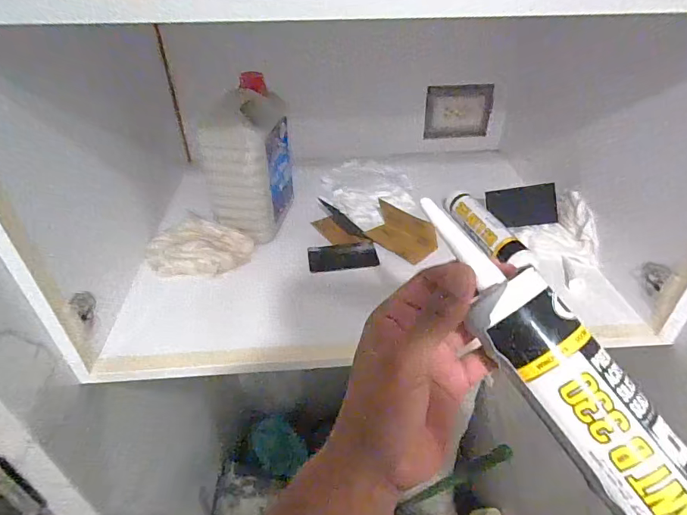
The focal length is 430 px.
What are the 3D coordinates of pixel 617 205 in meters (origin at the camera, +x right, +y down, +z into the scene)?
(0.418, -0.079, 0.656)

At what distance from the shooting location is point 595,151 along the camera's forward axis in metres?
0.693

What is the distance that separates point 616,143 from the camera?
25.53 inches

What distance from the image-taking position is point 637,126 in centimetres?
61.0

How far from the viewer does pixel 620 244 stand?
0.653 m

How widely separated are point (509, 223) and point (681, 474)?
61.4cm

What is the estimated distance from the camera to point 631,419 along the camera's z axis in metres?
0.216

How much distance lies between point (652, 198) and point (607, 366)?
488 mm

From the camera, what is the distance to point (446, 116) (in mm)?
1013

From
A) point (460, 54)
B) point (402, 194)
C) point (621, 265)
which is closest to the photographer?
point (621, 265)

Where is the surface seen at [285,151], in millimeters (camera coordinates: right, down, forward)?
(-106, -192, 781)

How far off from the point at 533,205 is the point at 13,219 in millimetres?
745

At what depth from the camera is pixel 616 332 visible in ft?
2.028

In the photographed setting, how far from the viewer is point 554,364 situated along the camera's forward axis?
22.9 centimetres

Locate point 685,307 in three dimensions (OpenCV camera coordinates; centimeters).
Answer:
(43.6, 6.3, 54.8)

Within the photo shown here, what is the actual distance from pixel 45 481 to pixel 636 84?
0.940 metres

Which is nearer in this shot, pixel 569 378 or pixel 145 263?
pixel 569 378

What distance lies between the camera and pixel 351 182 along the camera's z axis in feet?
2.963

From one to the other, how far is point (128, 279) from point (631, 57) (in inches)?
31.78

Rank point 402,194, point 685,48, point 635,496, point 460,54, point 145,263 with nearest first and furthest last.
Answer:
1. point 635,496
2. point 685,48
3. point 145,263
4. point 402,194
5. point 460,54

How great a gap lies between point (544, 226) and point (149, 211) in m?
0.697

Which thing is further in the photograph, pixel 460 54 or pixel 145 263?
pixel 460 54
